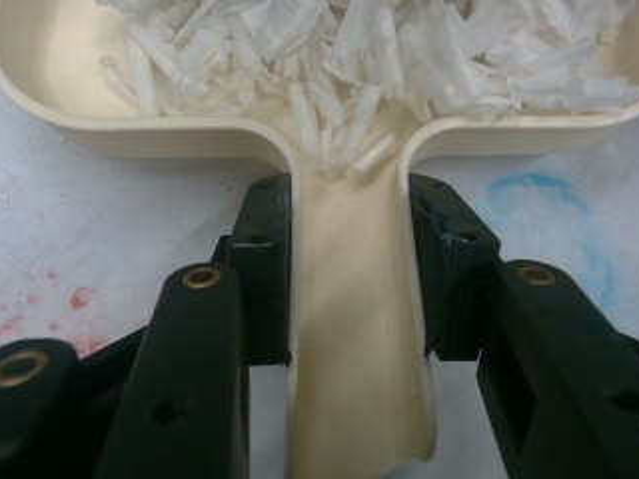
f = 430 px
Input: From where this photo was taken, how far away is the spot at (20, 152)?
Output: 12.5 cm
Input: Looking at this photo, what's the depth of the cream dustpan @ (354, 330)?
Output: 9.5 cm
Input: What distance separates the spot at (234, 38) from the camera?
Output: 10.7 cm
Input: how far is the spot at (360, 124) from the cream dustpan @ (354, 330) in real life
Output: 4.9 cm
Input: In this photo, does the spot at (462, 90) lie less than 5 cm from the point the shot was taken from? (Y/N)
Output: N
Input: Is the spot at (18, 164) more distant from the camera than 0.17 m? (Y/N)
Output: N
